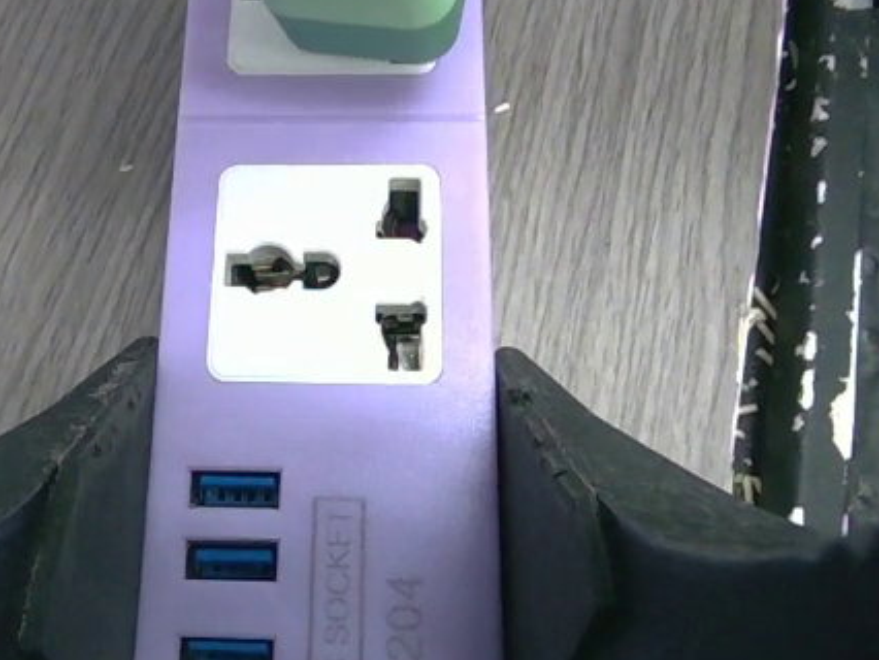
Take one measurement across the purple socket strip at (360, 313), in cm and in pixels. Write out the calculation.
Real size ≈ 4.7 cm
Opposite edges: (164, 313), (490, 313)
Apparent size = 490 - 164 = 326 px
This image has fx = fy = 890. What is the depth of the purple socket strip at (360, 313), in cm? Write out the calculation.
Depth = focal length * real size / apparent size = 890 * 4.7 / 326 = 12.8 cm
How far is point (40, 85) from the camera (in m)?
0.18
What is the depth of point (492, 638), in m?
0.11
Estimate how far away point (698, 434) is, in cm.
16.0
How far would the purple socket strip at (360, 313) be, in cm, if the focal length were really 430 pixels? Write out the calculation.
Depth = focal length * real size / apparent size = 430 * 4.7 / 326 = 6.2 cm
